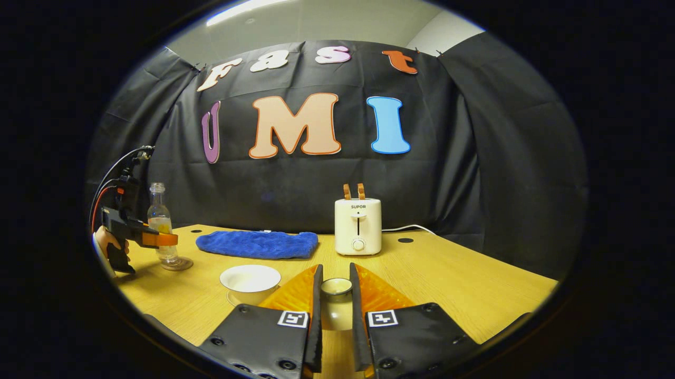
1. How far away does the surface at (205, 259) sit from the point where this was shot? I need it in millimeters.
326 mm
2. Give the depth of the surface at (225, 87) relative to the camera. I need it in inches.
26 in
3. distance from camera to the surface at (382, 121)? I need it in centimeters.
67 cm
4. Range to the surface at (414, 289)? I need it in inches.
9 in
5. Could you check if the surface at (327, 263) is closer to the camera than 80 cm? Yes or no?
yes
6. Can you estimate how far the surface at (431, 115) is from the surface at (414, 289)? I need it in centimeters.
82 cm
